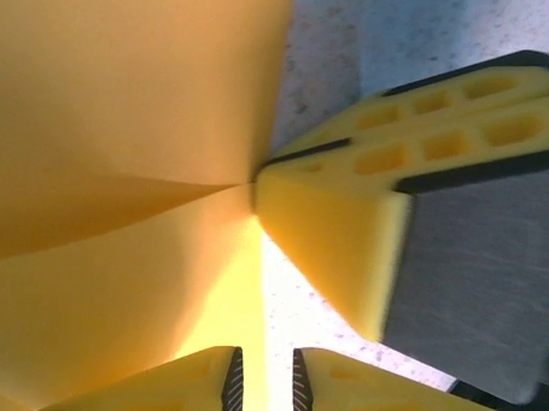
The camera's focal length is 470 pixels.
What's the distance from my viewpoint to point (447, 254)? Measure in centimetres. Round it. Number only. 8
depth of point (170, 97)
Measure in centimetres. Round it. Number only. 9
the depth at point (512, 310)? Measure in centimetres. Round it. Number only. 9
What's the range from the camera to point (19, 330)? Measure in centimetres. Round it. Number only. 8
